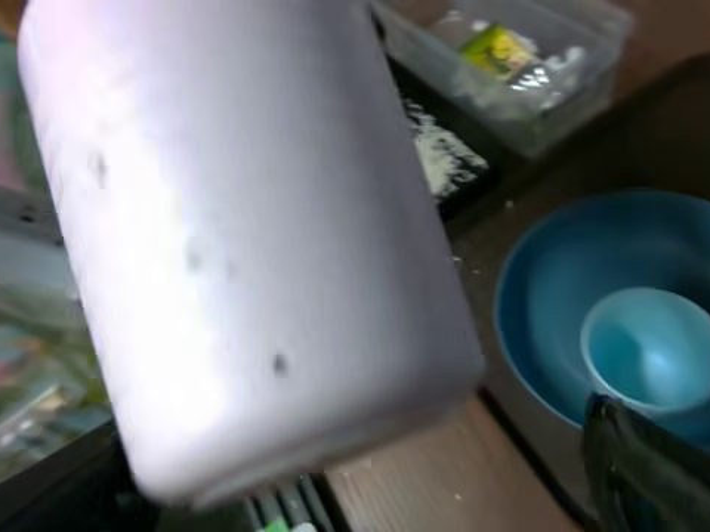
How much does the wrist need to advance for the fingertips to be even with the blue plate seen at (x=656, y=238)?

approx. 29.3 centimeters

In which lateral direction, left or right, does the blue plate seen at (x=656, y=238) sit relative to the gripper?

right

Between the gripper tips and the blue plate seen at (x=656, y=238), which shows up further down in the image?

the gripper tips

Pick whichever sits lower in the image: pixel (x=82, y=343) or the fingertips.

the fingertips

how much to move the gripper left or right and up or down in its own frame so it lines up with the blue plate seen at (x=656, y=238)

23.4 centimeters right, then 7.2 centimeters down

